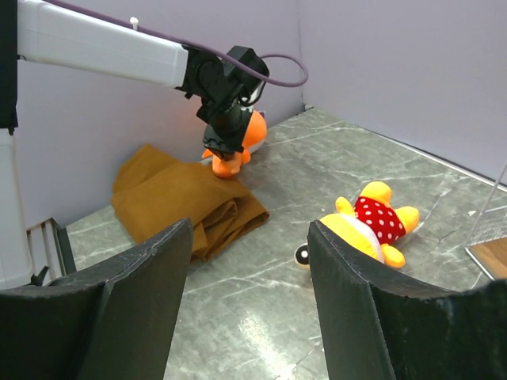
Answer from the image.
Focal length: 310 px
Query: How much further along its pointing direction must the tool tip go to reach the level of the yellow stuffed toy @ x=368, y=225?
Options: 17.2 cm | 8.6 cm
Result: 17.2 cm
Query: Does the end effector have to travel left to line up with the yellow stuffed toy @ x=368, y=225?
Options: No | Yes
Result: No
